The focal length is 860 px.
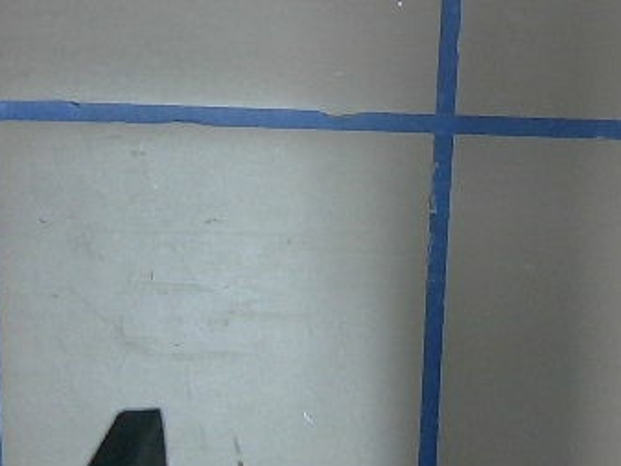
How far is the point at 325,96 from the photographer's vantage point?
0.437m

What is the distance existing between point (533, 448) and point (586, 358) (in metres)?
0.058

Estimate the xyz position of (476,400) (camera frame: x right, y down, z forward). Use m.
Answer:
(0.089, 0.090, 0.462)

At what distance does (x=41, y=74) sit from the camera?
44.6cm

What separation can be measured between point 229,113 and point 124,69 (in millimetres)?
57

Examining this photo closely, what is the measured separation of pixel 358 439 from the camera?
471 mm

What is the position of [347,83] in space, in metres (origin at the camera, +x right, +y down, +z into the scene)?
(0.019, -0.076, 0.435)

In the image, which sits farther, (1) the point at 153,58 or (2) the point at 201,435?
(2) the point at 201,435

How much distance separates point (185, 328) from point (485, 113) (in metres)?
0.195

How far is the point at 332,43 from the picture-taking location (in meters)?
0.432

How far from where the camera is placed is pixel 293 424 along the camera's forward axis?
18.60 inches

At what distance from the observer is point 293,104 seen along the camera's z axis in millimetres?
439

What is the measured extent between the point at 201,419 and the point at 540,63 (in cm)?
26.0

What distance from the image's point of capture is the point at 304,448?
1.557ft

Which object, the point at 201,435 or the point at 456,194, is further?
the point at 201,435

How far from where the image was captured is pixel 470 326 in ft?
1.492

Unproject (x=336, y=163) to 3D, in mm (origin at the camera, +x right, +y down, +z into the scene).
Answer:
(13, -36, 443)

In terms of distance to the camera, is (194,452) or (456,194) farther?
(194,452)

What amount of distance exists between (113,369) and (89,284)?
4.8cm

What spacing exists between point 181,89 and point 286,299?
0.399 ft

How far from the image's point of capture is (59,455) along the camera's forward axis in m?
0.486
